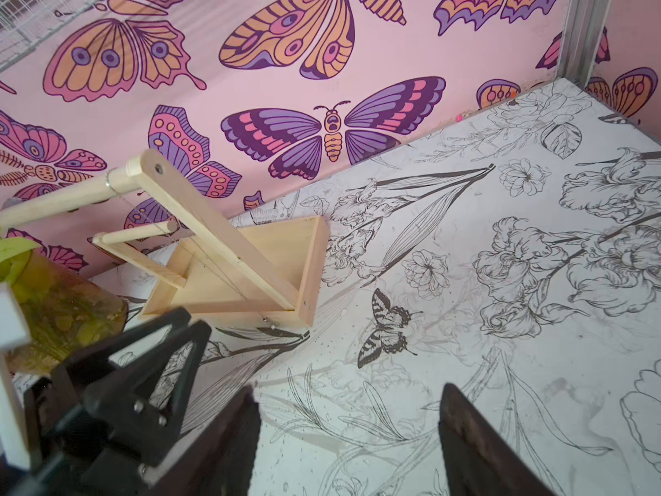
Of the spot at (455, 24) and the spot at (316, 425), the one in front from the camera's view is the spot at (316, 425).
The spot at (142, 55) has a depth from the camera of 0.405 m.
The distance between the lens and the spot at (379, 322) is 0.333 m.
